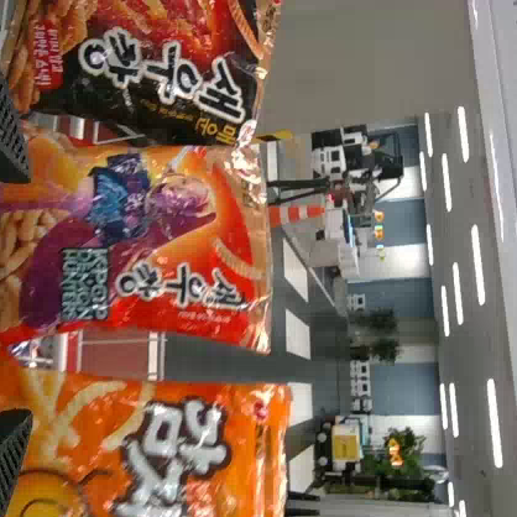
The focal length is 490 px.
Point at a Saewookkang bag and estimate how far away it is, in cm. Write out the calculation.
Pixel: (121, 235)
Opposite edges: (126, 326), (129, 147)
Apparent span = sqrt((129 - 126)^2 + (326 - 147)^2) = 179 px
True span: about 13.2 cm
Depth = focal length * true span / apparent span = 490 * 13.2 / 179 = 36.1 cm
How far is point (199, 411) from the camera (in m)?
0.329
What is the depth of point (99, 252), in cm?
33.1
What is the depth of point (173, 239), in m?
0.346
